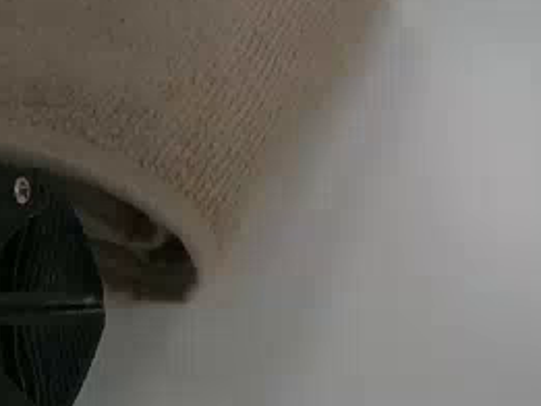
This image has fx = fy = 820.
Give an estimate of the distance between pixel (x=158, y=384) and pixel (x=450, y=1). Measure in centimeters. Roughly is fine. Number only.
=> 21
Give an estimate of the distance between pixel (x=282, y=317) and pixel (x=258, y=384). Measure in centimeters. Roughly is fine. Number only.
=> 2
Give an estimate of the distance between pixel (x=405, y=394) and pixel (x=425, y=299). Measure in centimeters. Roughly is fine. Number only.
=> 4
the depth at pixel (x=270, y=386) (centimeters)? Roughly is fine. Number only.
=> 23
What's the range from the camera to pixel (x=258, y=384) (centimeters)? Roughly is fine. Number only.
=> 23
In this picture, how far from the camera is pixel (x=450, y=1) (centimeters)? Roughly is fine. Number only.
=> 34
